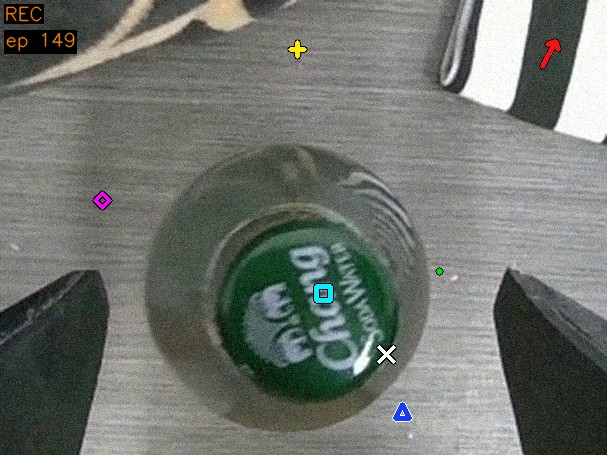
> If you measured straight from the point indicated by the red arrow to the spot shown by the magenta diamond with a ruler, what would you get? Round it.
roughly 17 centimetres
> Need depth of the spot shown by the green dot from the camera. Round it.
Approximately 29 centimetres.
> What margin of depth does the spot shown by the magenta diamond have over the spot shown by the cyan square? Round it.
16 centimetres, approximately.
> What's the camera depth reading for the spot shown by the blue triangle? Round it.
It's about 29 centimetres away.
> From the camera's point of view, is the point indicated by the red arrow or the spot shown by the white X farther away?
the point indicated by the red arrow
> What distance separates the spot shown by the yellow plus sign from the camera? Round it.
28 centimetres from the camera.
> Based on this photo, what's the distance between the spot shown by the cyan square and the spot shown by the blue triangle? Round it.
Looks like 18 centimetres.
